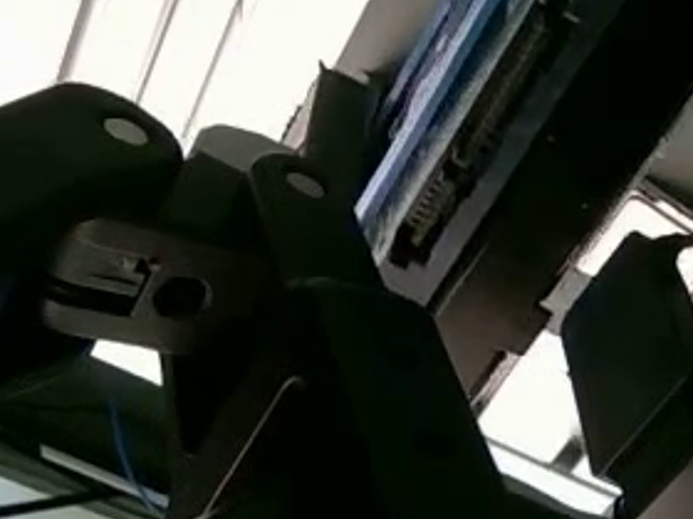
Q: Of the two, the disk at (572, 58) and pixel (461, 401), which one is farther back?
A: the disk at (572, 58)
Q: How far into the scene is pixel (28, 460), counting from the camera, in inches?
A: 51.8 inches
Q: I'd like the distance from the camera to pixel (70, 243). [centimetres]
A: 10.1 centimetres
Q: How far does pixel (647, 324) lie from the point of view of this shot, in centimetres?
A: 13.7 centimetres
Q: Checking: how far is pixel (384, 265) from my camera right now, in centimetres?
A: 13.3 centimetres
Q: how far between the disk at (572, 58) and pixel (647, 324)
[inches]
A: 1.7 inches
